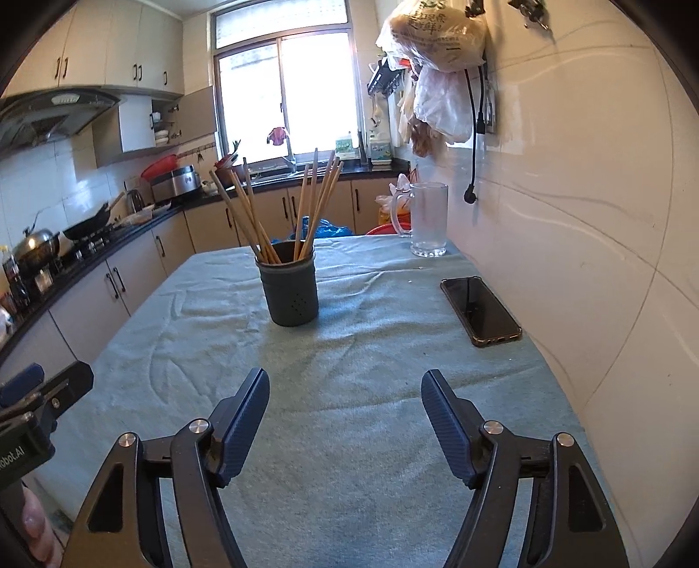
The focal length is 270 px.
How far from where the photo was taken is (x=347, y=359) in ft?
1.035

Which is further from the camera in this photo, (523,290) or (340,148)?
(340,148)

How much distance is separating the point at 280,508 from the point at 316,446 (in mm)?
70

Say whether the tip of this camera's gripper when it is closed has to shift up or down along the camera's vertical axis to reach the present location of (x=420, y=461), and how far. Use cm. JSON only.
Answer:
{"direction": "down", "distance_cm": 10.2}

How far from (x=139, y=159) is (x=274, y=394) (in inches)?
88.93

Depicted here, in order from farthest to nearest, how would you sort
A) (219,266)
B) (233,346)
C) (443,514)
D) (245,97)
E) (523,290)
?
(245,97) → (219,266) → (523,290) → (233,346) → (443,514)

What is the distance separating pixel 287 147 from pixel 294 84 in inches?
21.65

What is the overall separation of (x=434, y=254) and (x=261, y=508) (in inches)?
20.99

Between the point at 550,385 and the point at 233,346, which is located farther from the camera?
the point at 233,346

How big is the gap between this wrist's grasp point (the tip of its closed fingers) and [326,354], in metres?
0.200

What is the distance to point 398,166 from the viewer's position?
1.477m

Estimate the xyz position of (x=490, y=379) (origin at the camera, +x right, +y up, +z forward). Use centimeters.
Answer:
(16.5, -8.7, 26.3)

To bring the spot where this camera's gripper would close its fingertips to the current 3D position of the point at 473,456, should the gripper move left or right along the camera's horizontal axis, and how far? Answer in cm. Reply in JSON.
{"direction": "right", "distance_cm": 3.7}

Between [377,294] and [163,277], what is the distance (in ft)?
4.499

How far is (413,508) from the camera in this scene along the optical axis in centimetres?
16.0

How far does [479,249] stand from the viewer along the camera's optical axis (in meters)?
0.697

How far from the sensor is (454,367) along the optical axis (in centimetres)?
28.7

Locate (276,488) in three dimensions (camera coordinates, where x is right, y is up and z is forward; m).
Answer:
(-0.058, -0.159, 0.184)

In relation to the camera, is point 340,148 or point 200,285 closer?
point 200,285

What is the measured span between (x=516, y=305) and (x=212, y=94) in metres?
2.364

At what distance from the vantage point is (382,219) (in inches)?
51.00

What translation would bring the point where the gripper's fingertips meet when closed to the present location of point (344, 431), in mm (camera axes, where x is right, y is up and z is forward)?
(-1, -86, 104)

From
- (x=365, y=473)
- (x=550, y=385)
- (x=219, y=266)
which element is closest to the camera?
(x=365, y=473)

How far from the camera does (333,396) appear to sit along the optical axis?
0.272 m

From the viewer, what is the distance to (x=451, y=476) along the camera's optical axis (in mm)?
179

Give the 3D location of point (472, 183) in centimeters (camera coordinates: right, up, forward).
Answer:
(35.3, 32.8, 63.1)

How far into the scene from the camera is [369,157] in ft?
5.596
